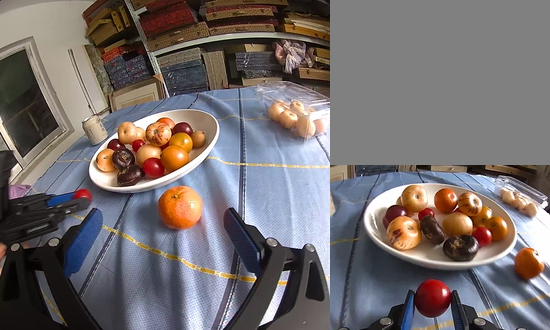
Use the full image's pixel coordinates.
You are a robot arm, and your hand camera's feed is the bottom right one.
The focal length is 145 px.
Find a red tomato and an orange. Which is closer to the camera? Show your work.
Red tomato: pixel (433, 298), depth ≈ 11.0 cm
Orange: pixel (528, 263), depth ≈ 16.5 cm
Depths: 11.0 < 16.5
Closer: red tomato
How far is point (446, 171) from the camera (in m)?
1.17
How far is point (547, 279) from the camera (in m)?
0.19
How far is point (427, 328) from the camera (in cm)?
13.1
